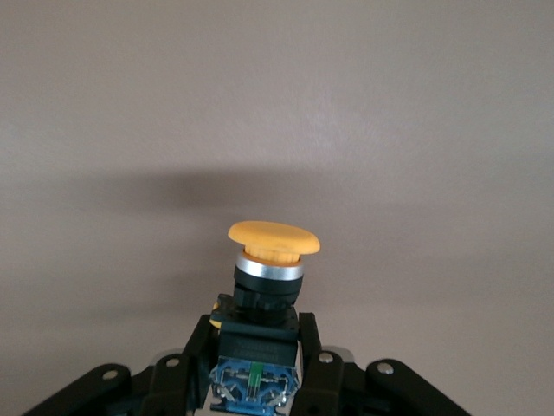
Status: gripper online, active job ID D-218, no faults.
Please determine how far apart the surface at 442,121 and the surface at 245,193 are.

15.1 centimetres.

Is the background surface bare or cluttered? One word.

Bare

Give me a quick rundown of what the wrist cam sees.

A yellow mushroom-style push button with a silver collar and a translucent blue base sits at the bottom of the frame, between black gripper parts. Behind it is a plain, greyish surface with soft shadows and nothing else on it.

Which has the larger depth value, the surface at 442,121 or the button at 269,287?

The surface at 442,121.

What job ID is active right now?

The active job ID is D-218.

Distance, the button at 269,287 to the surface at 152,224?

13.5 centimetres.

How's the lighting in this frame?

Dim, with soft shadows

How far away does the surface at 152,224 sit from the point where this was shot?

24.1 centimetres.

